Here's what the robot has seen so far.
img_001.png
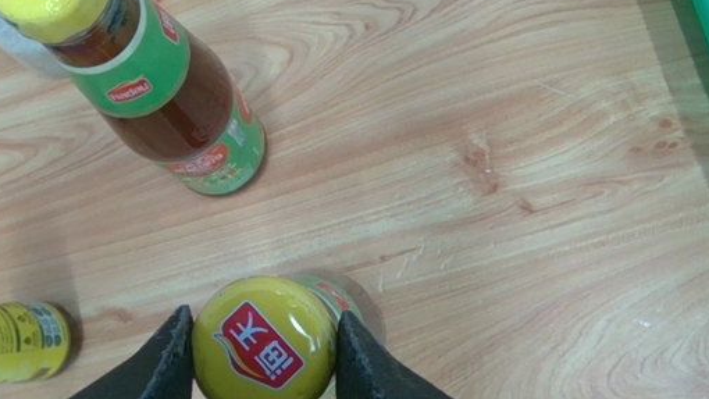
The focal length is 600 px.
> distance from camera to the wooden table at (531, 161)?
325 millimetres
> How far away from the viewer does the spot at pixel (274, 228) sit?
325 millimetres
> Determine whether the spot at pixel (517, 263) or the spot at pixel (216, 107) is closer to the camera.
the spot at pixel (216, 107)
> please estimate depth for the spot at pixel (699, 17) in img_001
308 millimetres
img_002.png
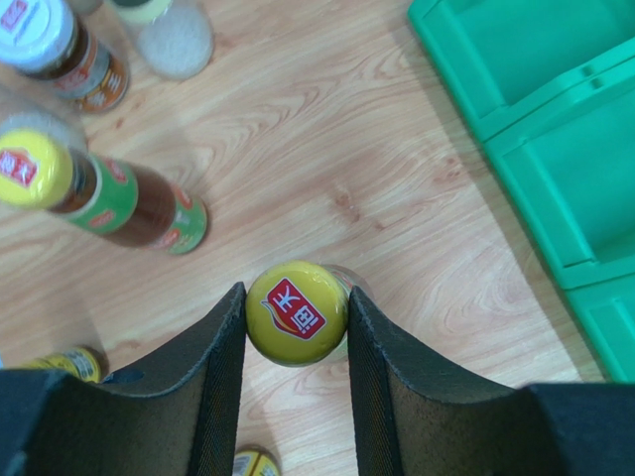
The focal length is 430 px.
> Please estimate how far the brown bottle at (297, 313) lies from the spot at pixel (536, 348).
275 millimetres
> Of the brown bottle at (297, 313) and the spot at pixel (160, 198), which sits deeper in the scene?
the spot at pixel (160, 198)
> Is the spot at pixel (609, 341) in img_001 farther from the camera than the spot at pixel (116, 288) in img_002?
no
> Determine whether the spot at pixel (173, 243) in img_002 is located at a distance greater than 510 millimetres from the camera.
no
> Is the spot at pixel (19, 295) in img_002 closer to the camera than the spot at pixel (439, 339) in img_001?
no
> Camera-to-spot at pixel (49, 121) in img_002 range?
324 millimetres
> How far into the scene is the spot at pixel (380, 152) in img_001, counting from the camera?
330 millimetres
